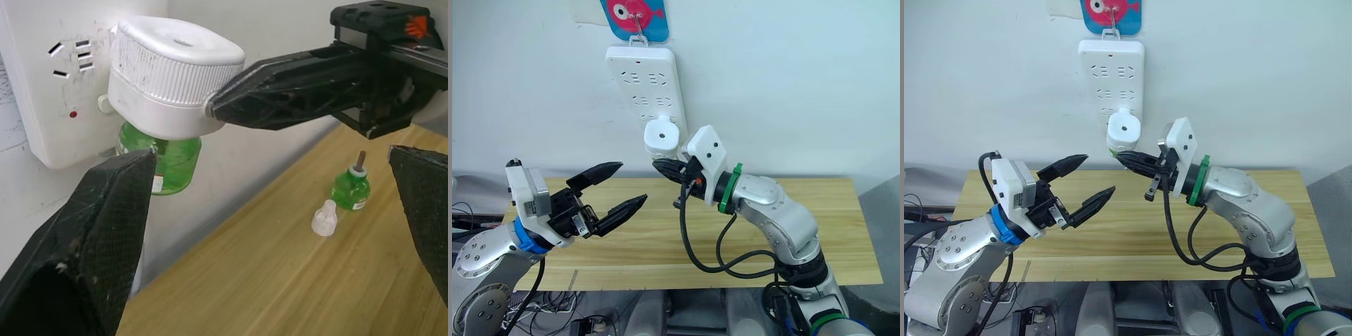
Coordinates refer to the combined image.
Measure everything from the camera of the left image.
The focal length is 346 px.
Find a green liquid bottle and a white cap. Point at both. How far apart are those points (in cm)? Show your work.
Green liquid bottle: pixel (164, 163), depth ~ 16.9 cm
White cap: pixel (324, 219), depth ~ 37.4 cm
Gap across the image ~ 14.9 cm
Depth gap = 37.4 - 16.9 = 20.5 cm
Distance = sqrt(gap across the image**2 + depth gap**2) = sqrt(14.9**2 + 20.5**2) = 25.3 cm
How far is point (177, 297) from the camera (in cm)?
31.1
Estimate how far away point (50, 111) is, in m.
0.17
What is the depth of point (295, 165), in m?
0.48
